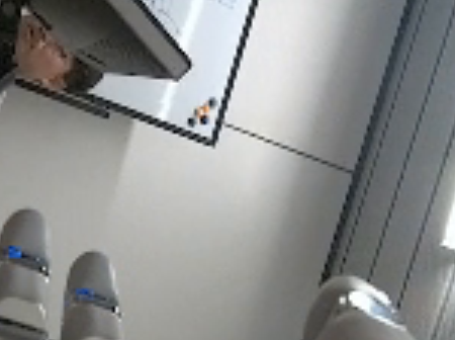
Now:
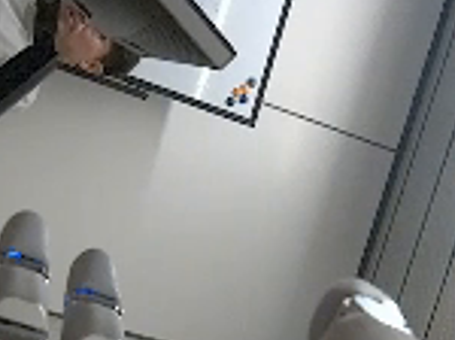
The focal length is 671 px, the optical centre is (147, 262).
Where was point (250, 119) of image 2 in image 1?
[211, 140]
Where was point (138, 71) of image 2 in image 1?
[99, 89]
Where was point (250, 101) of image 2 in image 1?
[211, 122]
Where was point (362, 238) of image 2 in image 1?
[321, 258]
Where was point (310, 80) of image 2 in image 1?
[270, 102]
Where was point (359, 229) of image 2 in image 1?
[318, 249]
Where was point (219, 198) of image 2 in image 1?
[182, 217]
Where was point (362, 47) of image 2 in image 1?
[320, 70]
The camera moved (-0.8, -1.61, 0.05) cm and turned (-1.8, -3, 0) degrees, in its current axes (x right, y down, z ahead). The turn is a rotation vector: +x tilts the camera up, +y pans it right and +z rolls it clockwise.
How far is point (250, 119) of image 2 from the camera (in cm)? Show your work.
Match in image 1: (211, 140)
Lens distortion: small, but non-square pixels can throw off triangulation
Estimated depth ≈ 214.3 cm
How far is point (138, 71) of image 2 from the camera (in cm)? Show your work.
Match in image 1: (99, 89)
Lens distortion: small, but non-square pixels can throw off triangulation
Estimated depth ≈ 203.9 cm
